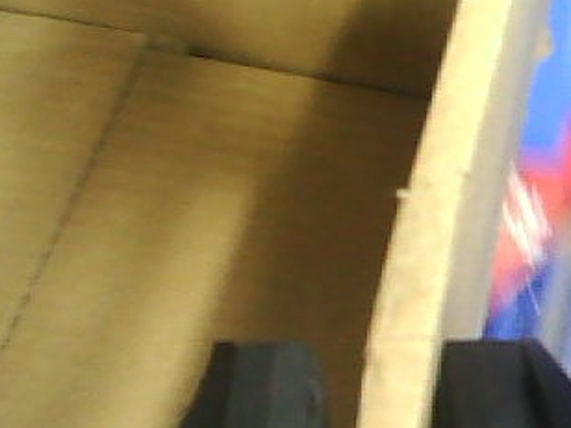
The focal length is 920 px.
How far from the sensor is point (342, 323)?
0.320m

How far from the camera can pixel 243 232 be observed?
33.2 centimetres

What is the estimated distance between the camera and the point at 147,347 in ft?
1.039

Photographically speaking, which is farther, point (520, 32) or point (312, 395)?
point (520, 32)

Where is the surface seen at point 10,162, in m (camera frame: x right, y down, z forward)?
(-0.103, -0.020, 0.359)

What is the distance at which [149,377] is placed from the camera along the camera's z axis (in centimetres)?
31.4

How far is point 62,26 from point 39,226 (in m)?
0.091

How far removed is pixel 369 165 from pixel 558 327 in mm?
140

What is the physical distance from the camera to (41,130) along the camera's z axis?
365 millimetres

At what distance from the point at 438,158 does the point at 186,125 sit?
0.820 ft

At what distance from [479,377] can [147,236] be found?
0.797ft

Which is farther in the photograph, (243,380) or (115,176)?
(115,176)

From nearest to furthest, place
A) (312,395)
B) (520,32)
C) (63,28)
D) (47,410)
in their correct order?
(312,395) → (520,32) → (47,410) → (63,28)

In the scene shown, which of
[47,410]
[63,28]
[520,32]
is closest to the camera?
[520,32]

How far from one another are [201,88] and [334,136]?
0.189 ft

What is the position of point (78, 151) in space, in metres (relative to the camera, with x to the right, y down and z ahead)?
(-0.079, -0.024, 0.361)

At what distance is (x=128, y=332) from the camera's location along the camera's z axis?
1.049ft

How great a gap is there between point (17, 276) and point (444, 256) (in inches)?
10.01

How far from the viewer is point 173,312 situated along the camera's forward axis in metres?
0.320

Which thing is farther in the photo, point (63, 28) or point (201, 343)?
point (63, 28)

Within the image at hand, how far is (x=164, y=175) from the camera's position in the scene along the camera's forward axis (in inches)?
13.73

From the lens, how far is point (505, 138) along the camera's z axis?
0.520ft

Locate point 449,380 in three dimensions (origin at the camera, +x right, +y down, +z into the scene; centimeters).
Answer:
(1.9, 1.9, 10.5)
